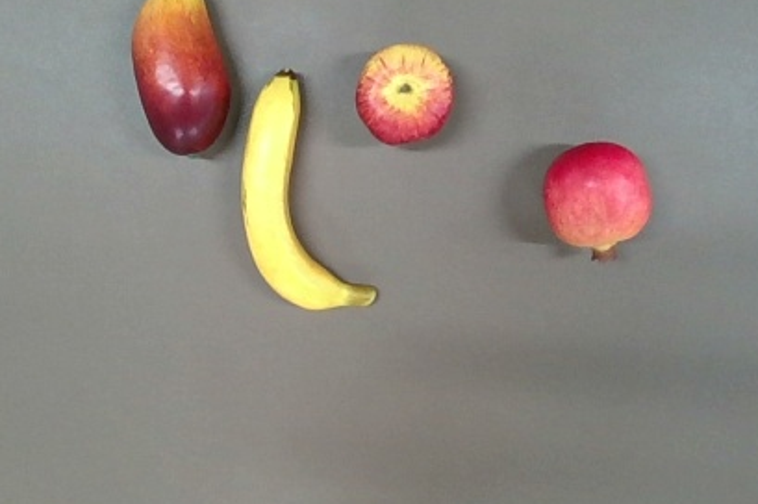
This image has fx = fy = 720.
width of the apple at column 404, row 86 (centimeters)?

approximately 7 centimeters

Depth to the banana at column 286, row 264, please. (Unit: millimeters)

approximately 552 millimeters

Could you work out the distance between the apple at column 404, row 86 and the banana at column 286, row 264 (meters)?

approximately 0.16 meters

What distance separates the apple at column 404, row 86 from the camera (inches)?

approximately 19 inches

